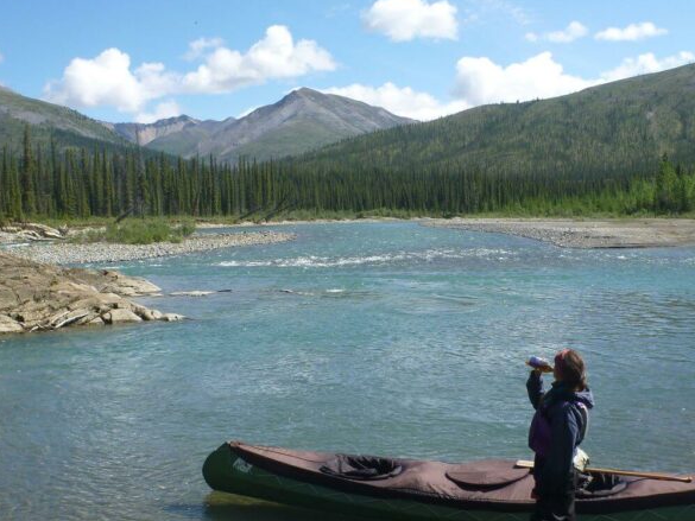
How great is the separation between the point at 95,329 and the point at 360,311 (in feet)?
31.7

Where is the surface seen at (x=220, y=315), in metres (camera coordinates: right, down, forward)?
(-4.81, 2.07, 28.30)

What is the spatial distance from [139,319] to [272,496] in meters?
18.4

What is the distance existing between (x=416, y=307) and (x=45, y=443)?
17.9 m

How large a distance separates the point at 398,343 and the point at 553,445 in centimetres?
1514

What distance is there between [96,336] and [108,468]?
1347 cm

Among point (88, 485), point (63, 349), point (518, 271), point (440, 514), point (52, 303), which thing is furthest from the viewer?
point (518, 271)

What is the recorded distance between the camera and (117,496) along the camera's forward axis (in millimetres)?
10562

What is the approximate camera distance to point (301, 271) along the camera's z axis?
4455 centimetres

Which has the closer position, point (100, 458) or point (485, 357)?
point (100, 458)

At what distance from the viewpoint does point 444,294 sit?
32847mm

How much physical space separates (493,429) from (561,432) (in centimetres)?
667

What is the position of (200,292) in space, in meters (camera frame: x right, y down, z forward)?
(-6.79, 1.48, 34.46)

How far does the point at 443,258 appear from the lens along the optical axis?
52626mm

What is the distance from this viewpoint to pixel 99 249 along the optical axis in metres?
62.2

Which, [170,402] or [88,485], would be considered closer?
[88,485]

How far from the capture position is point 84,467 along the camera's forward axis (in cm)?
1196

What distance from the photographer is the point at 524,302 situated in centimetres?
2990

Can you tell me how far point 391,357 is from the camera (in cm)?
2024

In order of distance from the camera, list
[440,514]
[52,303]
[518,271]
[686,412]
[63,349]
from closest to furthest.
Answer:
[440,514] < [686,412] < [63,349] < [52,303] < [518,271]

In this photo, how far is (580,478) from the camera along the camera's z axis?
28.1 feet

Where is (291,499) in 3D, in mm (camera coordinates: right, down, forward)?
(-706, 3018, 9427)

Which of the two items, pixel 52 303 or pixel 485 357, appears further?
pixel 52 303
